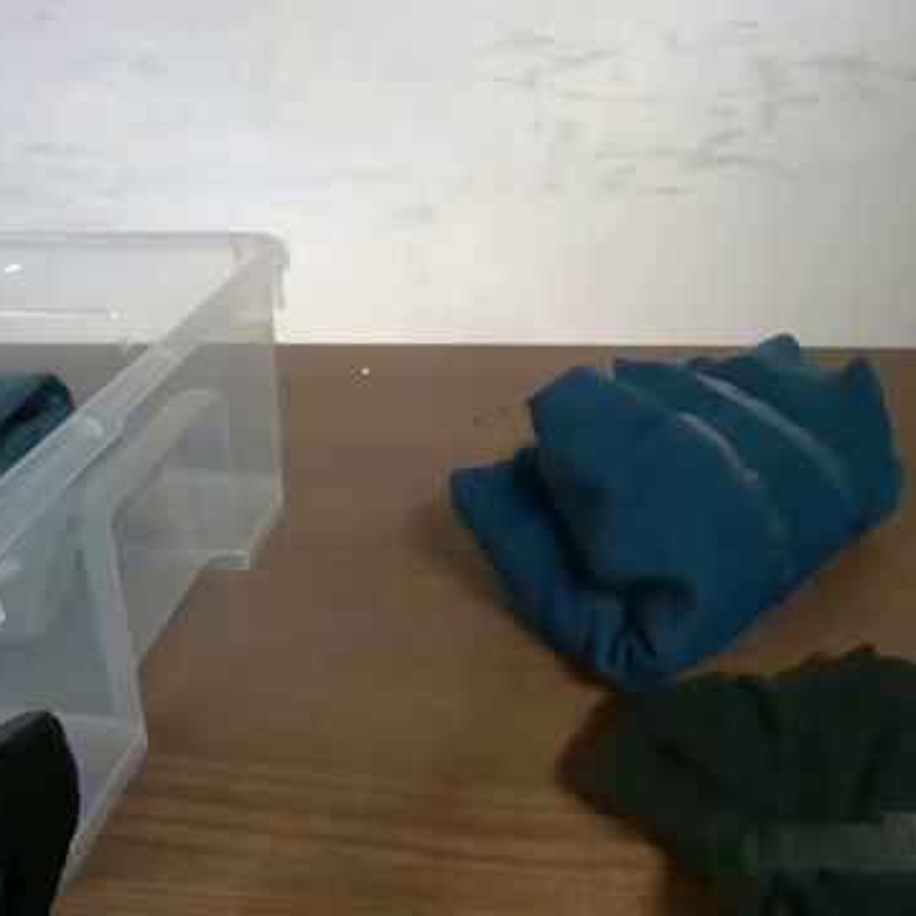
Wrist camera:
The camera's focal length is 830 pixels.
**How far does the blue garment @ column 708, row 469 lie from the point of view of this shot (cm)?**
30.6 centimetres

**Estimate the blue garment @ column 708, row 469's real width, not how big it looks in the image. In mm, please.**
113 millimetres

